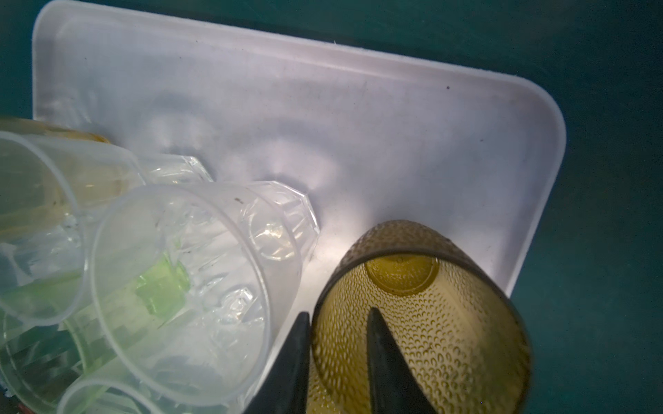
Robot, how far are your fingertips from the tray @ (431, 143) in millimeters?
112 millimetres.
